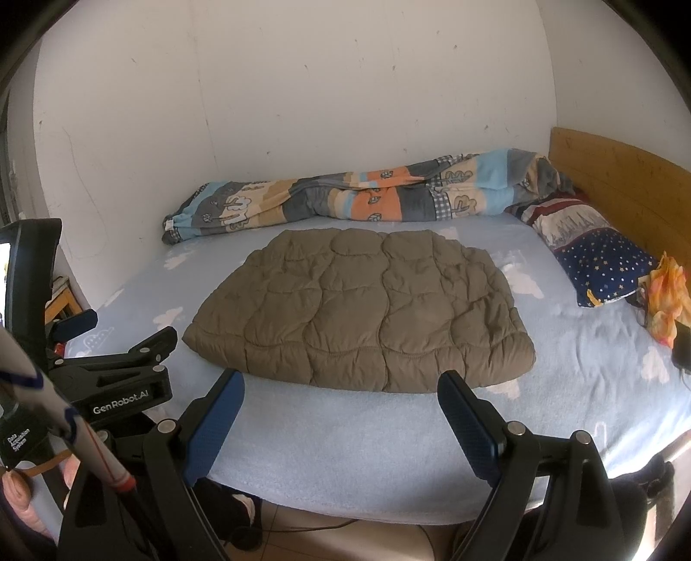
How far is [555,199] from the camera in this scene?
722 millimetres

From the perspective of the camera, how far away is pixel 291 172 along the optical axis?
1.32 metres

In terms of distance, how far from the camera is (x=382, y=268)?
0.42 metres

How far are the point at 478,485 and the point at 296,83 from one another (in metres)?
1.57

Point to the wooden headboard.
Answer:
[618,181]

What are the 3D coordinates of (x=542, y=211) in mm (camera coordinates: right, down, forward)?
(722, -312, 723)

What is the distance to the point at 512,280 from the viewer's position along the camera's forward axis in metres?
0.53

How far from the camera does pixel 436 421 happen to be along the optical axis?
0.31 meters

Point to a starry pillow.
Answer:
(600,259)

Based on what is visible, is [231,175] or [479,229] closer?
[479,229]

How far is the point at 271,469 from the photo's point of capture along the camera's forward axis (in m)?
0.29

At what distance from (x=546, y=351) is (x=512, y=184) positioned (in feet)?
2.17

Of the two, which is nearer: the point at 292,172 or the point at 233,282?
the point at 233,282

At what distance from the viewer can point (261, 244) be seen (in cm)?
86.6

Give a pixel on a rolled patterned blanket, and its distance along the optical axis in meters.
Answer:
(354, 194), 0.905 meters

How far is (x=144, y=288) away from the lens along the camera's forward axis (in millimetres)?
738

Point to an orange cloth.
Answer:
(667,298)

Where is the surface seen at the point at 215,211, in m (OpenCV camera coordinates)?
(-0.534, -0.364, 0.997)

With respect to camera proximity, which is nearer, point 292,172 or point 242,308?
point 242,308

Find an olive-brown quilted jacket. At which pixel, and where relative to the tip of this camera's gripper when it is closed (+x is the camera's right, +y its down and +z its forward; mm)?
[367,307], offset (34, -24, 231)

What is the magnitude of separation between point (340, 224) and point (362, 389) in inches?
27.30

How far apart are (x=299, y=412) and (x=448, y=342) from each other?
22.6cm
